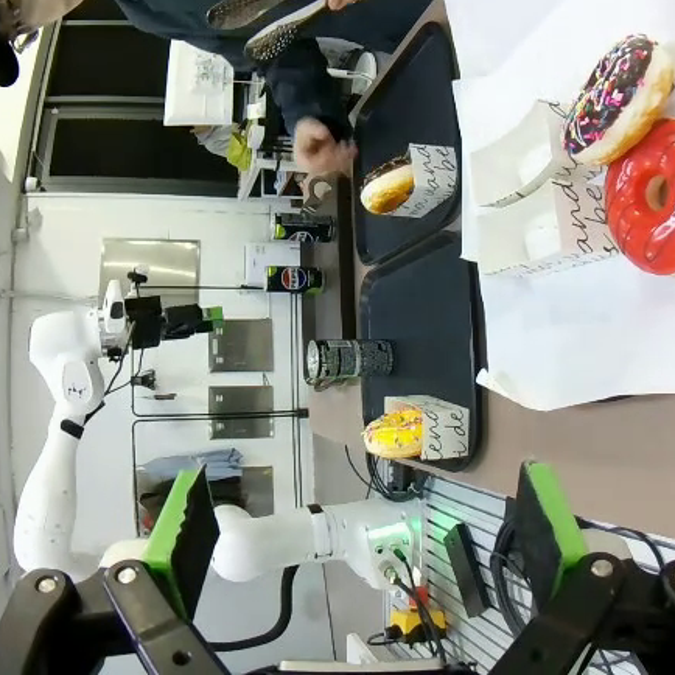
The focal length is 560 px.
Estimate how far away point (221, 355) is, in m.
3.531
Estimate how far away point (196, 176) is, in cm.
373.0
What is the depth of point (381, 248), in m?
0.821
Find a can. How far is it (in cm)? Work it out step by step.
Pixel: (296, 227)
Edges: (271, 227), (335, 227)
Span in the image = 335 - 271 = 64 px
Real span ≈ 11.9 cm
Distance = focal length · real span / span in the image = 560 · 11.9 / 64 = 104.1 cm
